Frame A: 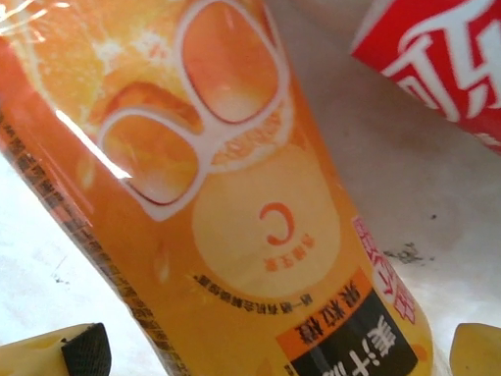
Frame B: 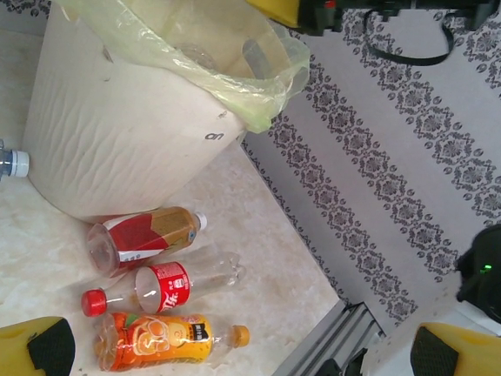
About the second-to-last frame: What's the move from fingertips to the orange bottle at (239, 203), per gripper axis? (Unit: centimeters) 0.7 cm left, 4.6 cm up and 1.5 cm back, relative to the hand.
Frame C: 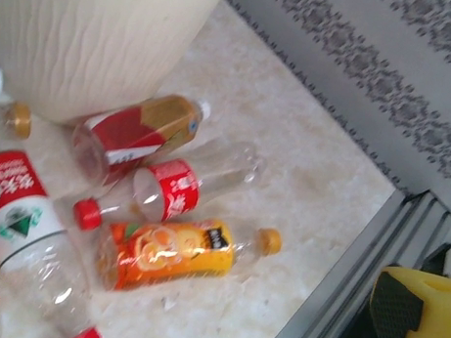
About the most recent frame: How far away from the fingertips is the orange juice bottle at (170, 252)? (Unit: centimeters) Looks like 27.6 cm.
